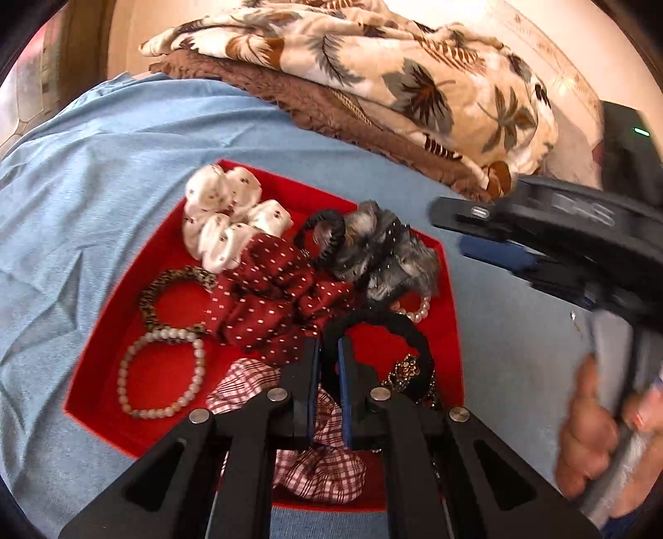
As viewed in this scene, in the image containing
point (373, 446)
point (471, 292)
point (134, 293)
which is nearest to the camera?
point (373, 446)

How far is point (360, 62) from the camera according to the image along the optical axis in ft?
0.933

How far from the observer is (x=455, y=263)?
0.959 feet

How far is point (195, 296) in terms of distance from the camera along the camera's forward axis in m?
0.155

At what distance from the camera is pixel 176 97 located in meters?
0.296

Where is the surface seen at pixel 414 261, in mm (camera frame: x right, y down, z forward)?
(58, -12, 168)

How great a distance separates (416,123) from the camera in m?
0.352

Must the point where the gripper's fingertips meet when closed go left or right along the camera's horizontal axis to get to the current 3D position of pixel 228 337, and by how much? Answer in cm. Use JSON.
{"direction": "left", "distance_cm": 5.4}

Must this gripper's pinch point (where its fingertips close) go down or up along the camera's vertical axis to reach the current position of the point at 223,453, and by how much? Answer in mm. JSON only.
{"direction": "down", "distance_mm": 19}

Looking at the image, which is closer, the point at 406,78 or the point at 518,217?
the point at 518,217

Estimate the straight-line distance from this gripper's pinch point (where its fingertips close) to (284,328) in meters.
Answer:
0.027

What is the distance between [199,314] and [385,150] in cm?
39.9

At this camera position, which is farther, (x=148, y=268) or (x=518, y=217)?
(x=148, y=268)

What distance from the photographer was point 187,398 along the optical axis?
117mm

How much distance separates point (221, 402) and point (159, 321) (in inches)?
2.61

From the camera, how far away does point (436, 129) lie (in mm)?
347

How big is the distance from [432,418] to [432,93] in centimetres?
43.1

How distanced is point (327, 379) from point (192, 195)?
0.482 feet

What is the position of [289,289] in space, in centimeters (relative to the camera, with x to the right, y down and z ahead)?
(-2.5, 0.7, 15.6)

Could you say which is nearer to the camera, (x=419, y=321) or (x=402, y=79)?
(x=419, y=321)

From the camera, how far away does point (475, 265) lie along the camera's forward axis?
1.008 ft

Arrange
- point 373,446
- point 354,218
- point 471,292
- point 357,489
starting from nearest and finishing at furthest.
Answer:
point 373,446 → point 357,489 → point 354,218 → point 471,292

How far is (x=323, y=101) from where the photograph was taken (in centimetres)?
35.3

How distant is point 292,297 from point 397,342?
9.4cm

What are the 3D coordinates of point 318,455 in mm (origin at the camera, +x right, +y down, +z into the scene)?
(-5, 88, 105)

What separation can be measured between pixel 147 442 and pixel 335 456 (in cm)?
10.6

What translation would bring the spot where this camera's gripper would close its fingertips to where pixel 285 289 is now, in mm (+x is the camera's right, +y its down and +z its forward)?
(-27, -28, 24)
